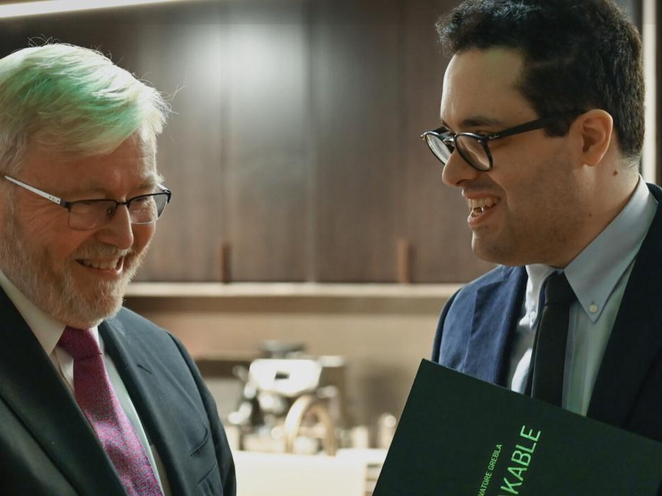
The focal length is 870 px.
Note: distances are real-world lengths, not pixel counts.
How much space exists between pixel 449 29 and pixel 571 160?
0.27 metres

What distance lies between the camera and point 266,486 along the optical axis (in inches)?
114

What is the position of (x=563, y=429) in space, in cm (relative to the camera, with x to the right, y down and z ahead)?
(28, 22, 106)

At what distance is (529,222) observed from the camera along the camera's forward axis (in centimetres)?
127

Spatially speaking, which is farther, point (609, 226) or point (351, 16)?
point (351, 16)

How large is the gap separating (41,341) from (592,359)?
78 cm

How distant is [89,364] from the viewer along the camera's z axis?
1.28m

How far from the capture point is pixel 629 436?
1019 mm

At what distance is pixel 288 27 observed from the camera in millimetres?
3713

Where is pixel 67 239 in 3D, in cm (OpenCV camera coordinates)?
(-38, -1, 126)

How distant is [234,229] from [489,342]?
8.44ft

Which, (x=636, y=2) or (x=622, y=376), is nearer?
(x=622, y=376)

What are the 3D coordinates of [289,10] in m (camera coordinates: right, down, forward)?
(-0.18, -1.01, 3.71)

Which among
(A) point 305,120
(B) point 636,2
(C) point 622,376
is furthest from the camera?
(A) point 305,120

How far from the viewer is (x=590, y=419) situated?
1042mm

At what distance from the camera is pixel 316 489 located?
9.36ft

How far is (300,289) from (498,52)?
258 centimetres

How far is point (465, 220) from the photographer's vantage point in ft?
11.9

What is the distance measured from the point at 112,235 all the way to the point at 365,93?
2502 millimetres

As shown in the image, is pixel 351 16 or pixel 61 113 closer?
pixel 61 113

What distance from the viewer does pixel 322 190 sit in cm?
374

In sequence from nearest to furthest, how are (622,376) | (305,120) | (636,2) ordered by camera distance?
1. (622,376)
2. (636,2)
3. (305,120)

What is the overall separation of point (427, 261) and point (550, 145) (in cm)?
241
